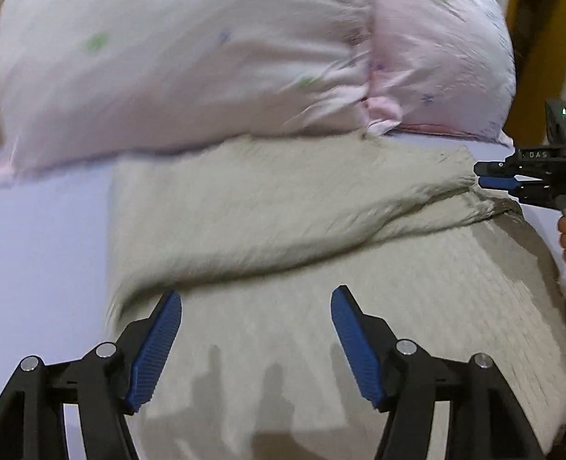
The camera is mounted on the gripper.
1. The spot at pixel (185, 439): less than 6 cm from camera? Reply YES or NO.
NO
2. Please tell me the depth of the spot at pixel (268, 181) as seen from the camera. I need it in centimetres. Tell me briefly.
Its depth is about 28 cm.
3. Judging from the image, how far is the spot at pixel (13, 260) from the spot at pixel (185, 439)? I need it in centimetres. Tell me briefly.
roughly 21 cm
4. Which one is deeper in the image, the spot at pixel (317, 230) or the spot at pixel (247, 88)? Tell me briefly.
I think the spot at pixel (247, 88).
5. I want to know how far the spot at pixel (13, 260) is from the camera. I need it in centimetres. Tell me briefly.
I'd estimate 16 cm.
